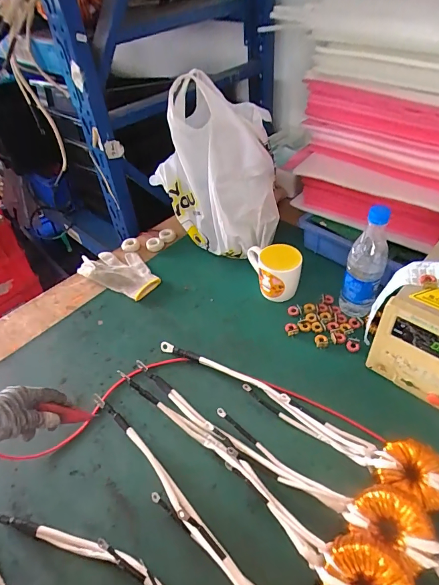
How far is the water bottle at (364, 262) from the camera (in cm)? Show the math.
Opposite edges: (381, 205), (352, 316)
Actual size ~ 20.7 cm
Size in pixels = sqrt((381 - 352)**2 + (316 - 205)**2) = 115 px
Focal length ~ 380 px
Depth = focal length * actual size / size in pixels = 380 * 20.7 / 115 = 68.4 cm
